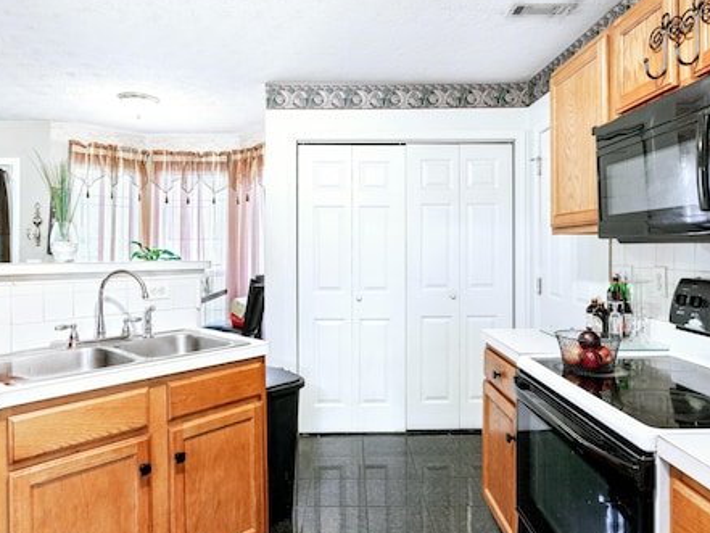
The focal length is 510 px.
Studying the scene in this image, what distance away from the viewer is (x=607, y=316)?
218 centimetres

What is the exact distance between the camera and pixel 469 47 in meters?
2.76

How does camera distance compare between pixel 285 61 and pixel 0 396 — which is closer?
pixel 0 396

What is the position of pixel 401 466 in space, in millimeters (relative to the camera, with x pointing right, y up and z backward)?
(271, -1159, -3001)

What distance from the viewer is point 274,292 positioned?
3.38m

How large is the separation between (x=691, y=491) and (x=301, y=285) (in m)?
2.65

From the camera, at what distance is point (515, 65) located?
3053 mm

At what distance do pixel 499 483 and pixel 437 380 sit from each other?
1.39 meters

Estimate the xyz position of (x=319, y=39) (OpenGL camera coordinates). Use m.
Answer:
(-0.19, 1.20, -2.63)

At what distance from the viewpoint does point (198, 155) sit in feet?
16.3

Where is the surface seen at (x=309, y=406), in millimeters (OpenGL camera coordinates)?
(-307, -946, -3473)

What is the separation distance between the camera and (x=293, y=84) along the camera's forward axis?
3364 mm

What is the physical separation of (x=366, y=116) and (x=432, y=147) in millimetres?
492

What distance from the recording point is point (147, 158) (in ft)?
16.1

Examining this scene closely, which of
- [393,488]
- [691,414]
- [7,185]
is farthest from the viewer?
[7,185]

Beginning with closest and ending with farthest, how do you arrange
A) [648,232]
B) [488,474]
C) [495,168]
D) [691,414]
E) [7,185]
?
[691,414] < [648,232] < [488,474] < [495,168] < [7,185]

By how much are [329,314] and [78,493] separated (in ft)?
6.74

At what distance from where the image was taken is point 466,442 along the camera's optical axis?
11.0 ft

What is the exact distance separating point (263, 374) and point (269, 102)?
2017mm

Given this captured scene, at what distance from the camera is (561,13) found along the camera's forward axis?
2373 mm

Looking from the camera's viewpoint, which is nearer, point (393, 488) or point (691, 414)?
point (691, 414)

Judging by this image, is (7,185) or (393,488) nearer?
(393,488)

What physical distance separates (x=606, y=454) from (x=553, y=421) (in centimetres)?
31
